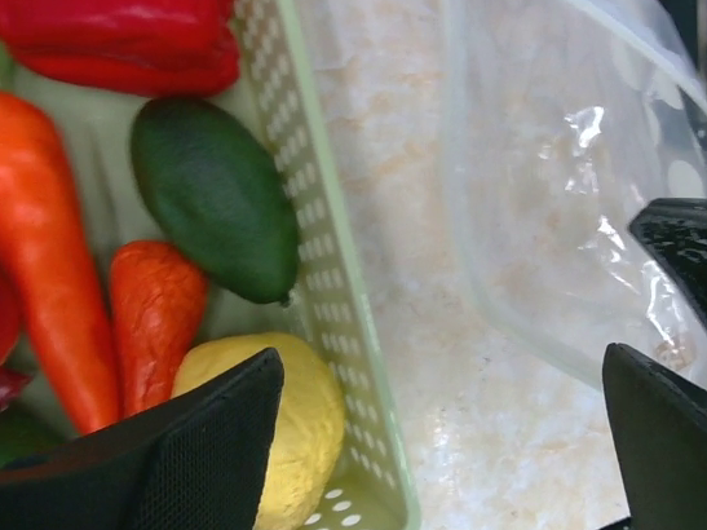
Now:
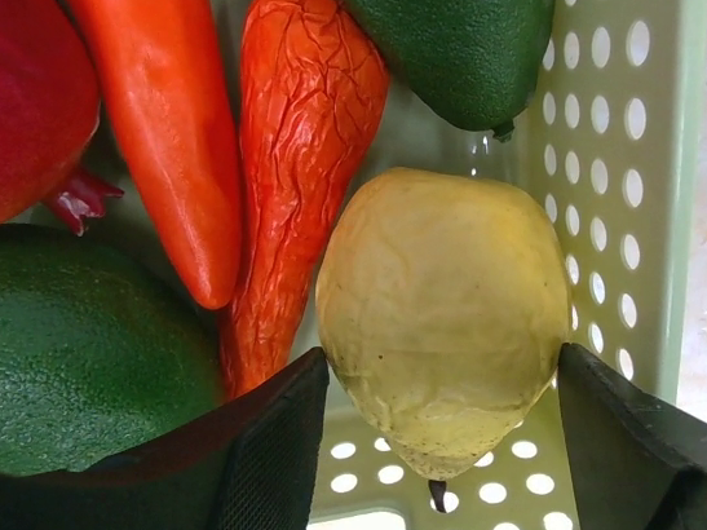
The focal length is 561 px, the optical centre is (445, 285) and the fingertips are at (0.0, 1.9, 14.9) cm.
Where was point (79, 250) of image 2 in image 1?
[6, 421]
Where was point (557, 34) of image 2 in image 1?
[302, 243]
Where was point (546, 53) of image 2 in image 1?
[299, 253]
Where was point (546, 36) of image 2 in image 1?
[296, 245]
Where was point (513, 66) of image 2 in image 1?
[276, 264]
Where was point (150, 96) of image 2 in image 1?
[54, 315]
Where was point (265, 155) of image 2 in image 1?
[130, 338]
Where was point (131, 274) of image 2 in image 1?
[44, 433]
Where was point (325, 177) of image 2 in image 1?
[170, 345]
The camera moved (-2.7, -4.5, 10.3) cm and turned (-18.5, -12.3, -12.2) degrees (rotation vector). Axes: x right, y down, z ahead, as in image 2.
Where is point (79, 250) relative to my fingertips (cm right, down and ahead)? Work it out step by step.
In image 1: (6, 421)
Lens distortion: small
With the camera's turn undone = (6, 421) rotated by (18.5, 12.3, 12.2) degrees = (176, 161)
Disparity in x = 176 - 79 = 97 px
Pixels from centre = 176 - 445 = -269 px
Depth = (focal length * move right - pixels from centre * move ahead) / disparity = (561 * (-2.7) - (-269) * 10.3) / 97 = (-1514.7 - (-2770.7)) / 97 = 1256 / 97 = 12.9 cm
Right of the camera = (x - centre x) * depth / focal length = (79 - 445) * 12.9 / 561 = -8.4 cm
Down from the camera = (y - centre y) * depth / focal length = (250 - 285) * 12.9 / 561 = -0.8 cm
From the fingertips = (right, down, depth) - fingertips = (-8.4, -0.8, 12.9) - (0.0, 1.9, 14.9) = (-8.4, -2.7, -2.0) cm
Would the fingertips close on that exact spot? no
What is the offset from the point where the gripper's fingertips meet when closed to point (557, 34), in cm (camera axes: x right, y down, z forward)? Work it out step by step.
In image 1: (302, 243)
Lens distortion: small
With the camera's turn undone = (302, 243) rotated by (18.5, 12.3, 12.2) degrees = (452, 35)
Disparity in x = 452 - 557 = -105 px
Pixels from centre = 452 - 445 = 7 px
Depth = (focal length * move right - pixels from centre * move ahead) / disparity = (561 * (-2.7) - 7 * 10.3) / (-105) = (-1514.7 - 72.1) / (-105) = -1586.8 / (-105) = 15.1 cm
Right of the camera = (x - centre x) * depth / focal length = (557 - 445) * 15.1 / 561 = 3.0 cm
Down from the camera = (y - centre y) * depth / focal length = (34 - 285) * 15.1 / 561 = -6.8 cm
From the fingertips = (right, down, depth) - fingertips = (3.0, -6.8, 15.1) - (0.0, 1.9, 14.9) = (3.0, -8.7, 0.2) cm
Would the fingertips close on that exact spot? no
